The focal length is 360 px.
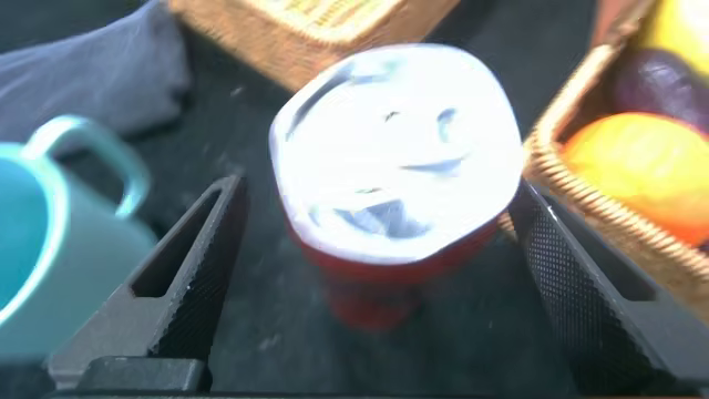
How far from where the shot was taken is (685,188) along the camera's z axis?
0.153 metres

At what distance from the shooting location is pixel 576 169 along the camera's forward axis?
0.172m

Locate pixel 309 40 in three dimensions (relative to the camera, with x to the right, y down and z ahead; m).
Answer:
(-0.024, -0.091, 0.202)

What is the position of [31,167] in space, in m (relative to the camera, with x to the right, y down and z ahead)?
(-0.125, -0.014, 0.139)

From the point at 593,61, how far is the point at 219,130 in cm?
22.9

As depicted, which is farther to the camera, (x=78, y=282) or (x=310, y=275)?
(x=310, y=275)

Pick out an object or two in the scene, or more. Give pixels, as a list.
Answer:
- can [388, 188]

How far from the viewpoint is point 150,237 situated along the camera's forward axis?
0.206m

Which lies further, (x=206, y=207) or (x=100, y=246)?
(x=100, y=246)

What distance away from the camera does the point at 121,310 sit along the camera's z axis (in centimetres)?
7.5

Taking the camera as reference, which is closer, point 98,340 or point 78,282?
point 98,340

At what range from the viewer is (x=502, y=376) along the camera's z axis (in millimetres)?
189

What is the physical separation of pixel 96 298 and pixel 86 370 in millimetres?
106

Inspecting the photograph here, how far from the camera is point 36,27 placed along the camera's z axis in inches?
11.66

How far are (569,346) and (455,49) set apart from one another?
0.244 metres

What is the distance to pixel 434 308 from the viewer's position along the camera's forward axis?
0.203m

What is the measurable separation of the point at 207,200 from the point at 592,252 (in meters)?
0.108

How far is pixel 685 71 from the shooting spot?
0.202 meters
